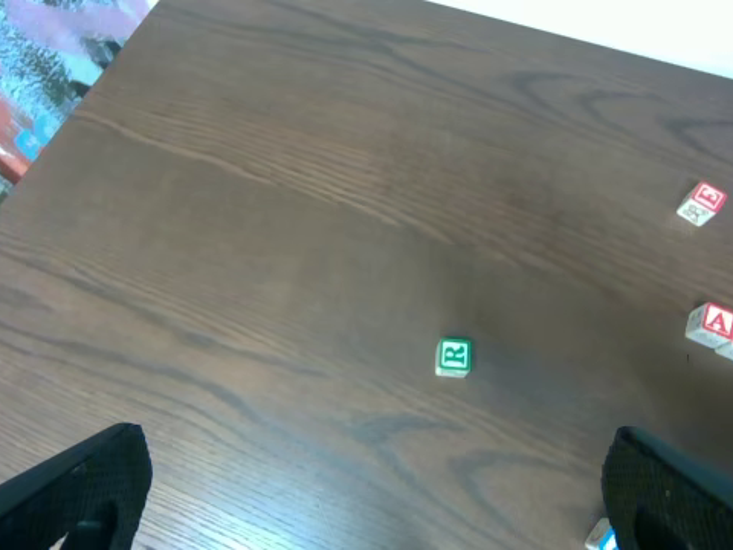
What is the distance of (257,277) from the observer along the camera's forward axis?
1.761 feet

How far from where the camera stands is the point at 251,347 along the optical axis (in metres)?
0.51

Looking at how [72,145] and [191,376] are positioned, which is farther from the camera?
[72,145]

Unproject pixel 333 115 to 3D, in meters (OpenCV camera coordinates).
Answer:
(-0.041, -0.198, 0.617)

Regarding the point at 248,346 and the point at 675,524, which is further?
the point at 248,346

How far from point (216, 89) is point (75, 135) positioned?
183 mm

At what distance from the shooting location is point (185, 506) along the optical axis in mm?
452

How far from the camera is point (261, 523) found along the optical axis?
17.52 inches

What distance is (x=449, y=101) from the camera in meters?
0.62

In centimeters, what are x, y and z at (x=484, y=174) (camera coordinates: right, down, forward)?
(13.8, -11.6, 57.6)

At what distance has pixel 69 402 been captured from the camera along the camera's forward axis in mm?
493

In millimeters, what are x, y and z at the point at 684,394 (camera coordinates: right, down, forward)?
(308, 116, 473)

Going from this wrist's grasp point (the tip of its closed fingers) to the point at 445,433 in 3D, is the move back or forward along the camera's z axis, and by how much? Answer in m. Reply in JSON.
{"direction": "forward", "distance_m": 0.373}

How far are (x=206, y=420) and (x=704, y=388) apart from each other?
1.589 feet

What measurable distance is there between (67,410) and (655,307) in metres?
0.60

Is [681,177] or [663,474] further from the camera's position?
[681,177]

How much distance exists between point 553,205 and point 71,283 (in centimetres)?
54.2

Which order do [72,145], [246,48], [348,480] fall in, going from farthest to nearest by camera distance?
[246,48], [72,145], [348,480]

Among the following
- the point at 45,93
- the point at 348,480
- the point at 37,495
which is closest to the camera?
the point at 37,495

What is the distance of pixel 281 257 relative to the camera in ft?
1.79

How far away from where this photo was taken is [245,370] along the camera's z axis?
1.636 ft

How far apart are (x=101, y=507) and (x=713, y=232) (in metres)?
0.63

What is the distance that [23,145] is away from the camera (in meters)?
0.87

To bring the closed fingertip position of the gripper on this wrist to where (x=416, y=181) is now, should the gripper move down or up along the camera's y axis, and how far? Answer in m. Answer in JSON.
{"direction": "up", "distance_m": 0.143}

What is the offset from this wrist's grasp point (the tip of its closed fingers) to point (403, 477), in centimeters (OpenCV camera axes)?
(3.4, 15.2, 36.0)

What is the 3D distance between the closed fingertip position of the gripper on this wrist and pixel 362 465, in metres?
0.39

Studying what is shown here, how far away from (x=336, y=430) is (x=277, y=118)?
1.250 ft
